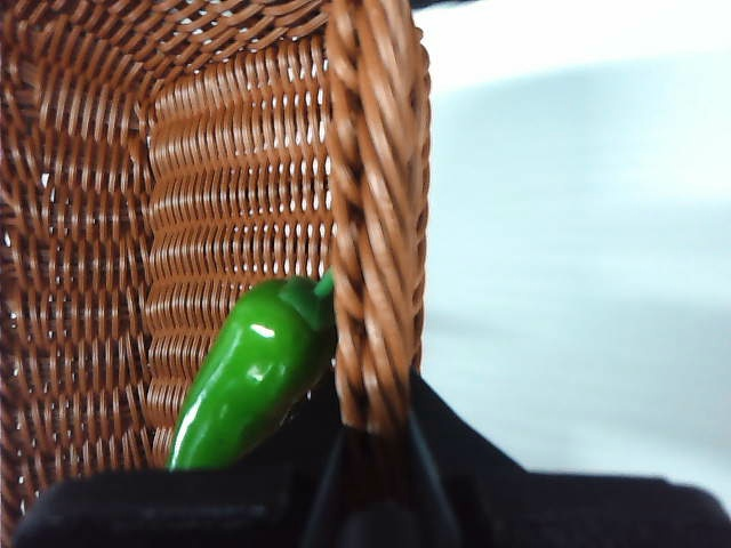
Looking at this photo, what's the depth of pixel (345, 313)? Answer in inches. Its depth is about 4 in.
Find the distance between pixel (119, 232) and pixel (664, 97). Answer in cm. approx 29 cm
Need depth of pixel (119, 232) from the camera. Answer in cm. It's roughly 25 cm from the lens.
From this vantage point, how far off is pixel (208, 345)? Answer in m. Roughly 0.22 m.
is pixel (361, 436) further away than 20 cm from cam no
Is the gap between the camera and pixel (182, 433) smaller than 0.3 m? yes
